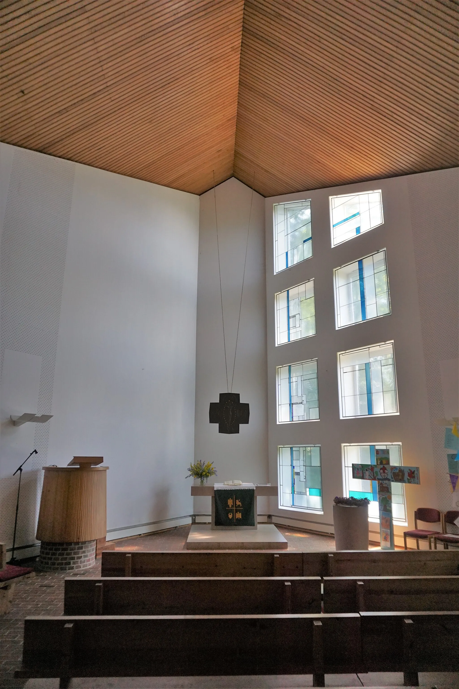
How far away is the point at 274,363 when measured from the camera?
882cm

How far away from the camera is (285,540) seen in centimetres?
590

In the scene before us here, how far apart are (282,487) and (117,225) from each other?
18.4 ft

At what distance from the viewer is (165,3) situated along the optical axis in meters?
5.33

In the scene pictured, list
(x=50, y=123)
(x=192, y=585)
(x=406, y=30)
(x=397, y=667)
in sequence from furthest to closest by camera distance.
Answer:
(x=50, y=123), (x=406, y=30), (x=192, y=585), (x=397, y=667)

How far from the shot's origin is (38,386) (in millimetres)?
6223

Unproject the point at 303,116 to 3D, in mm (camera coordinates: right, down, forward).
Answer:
(1165, -3577, 6969)

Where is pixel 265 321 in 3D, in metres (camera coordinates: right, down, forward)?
(0.74, -0.48, 9.17)

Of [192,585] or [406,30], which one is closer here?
[192,585]

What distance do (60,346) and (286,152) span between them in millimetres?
5150

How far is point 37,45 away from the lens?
527 centimetres

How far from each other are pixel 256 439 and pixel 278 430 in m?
0.49

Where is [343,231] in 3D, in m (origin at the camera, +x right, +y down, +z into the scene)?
(2.08, -2.05, 8.07)

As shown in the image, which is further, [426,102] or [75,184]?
[75,184]

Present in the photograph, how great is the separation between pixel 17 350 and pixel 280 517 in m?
5.32

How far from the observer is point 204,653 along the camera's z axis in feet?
5.94

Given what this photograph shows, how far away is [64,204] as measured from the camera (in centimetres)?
692

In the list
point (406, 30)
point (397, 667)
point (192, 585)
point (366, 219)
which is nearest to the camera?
point (397, 667)

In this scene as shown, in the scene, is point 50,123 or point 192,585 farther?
point 50,123

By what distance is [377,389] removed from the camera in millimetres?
6973

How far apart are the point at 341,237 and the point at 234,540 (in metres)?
5.43

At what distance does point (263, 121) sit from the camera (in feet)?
24.9

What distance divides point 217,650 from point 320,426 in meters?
6.11
